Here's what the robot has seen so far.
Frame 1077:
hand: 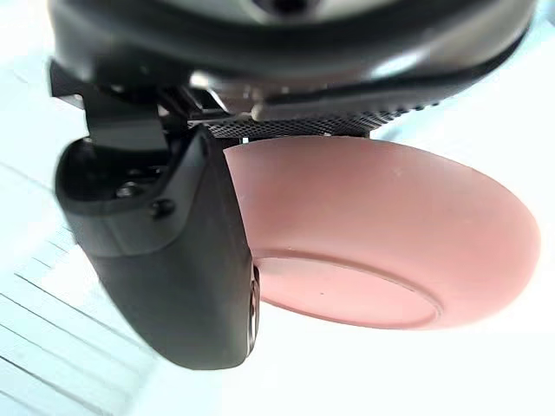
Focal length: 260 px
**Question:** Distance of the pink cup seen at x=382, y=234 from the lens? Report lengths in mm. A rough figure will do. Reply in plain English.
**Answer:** Roughly 80 mm from the viewpoint.

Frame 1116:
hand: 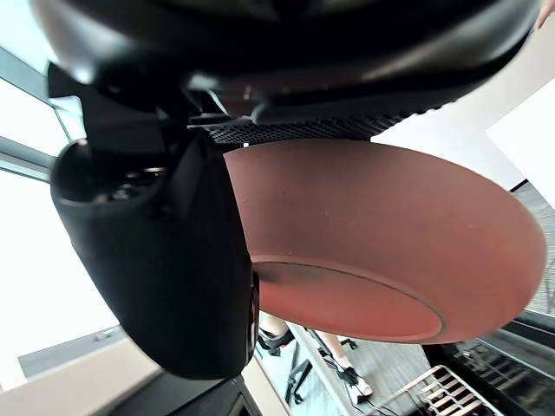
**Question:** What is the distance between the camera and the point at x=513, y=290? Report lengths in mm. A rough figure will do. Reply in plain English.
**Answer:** The camera is 94 mm from the point at x=513, y=290.

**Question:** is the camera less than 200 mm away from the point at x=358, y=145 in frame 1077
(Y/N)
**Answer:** Y

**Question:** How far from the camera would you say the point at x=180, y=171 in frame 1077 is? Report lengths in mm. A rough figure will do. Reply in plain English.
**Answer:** The depth is 49 mm.

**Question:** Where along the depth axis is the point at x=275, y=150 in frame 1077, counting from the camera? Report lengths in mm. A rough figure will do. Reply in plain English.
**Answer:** 90 mm, roughly.

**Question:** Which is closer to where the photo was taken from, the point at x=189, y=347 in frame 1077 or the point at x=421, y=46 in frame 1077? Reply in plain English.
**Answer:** The point at x=421, y=46 in frame 1077 is the nearer one.

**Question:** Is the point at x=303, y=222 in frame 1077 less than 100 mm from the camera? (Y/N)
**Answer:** Y

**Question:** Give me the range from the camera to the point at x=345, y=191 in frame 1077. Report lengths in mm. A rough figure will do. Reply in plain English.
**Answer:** 82 mm or so.

